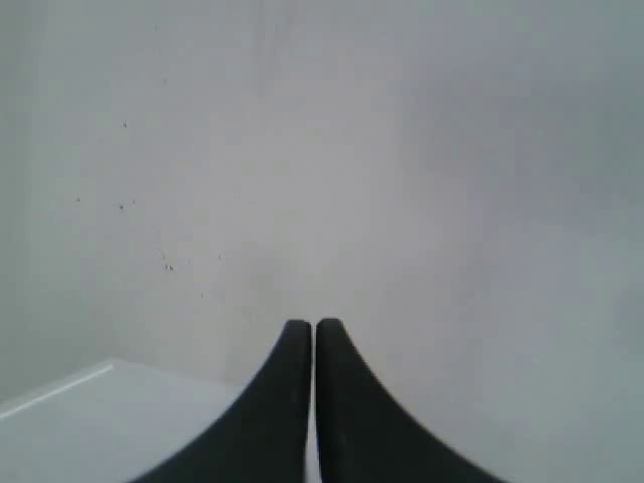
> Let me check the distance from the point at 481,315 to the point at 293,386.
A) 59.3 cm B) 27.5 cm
A
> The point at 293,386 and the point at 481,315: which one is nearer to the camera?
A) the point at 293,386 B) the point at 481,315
A
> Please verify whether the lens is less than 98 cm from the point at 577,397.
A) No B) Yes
B
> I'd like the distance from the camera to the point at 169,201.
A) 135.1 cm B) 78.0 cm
B
